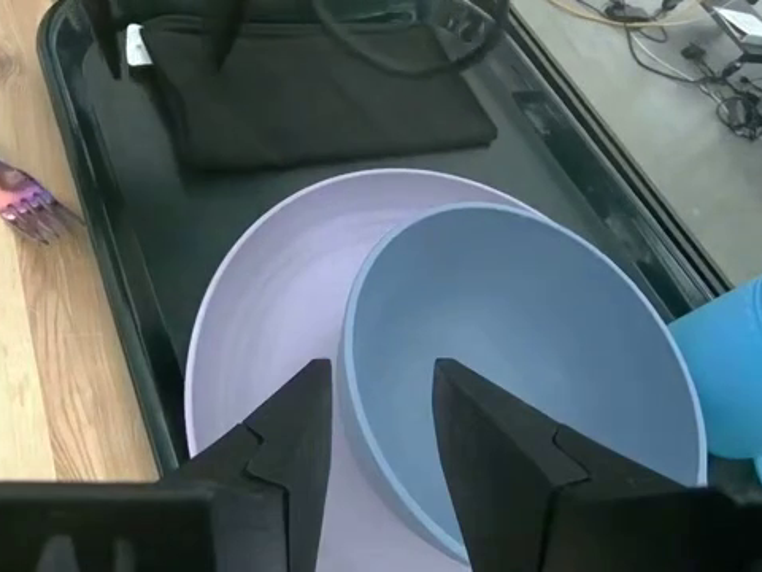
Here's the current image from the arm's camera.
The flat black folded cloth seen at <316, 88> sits 29.9 cm from the gripper's fingertips.
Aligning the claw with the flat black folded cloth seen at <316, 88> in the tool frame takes 2.4 cm left and 6.0 cm up.
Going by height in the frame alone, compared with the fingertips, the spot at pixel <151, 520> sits lower.
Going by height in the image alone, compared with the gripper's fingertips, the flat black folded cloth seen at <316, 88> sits higher.
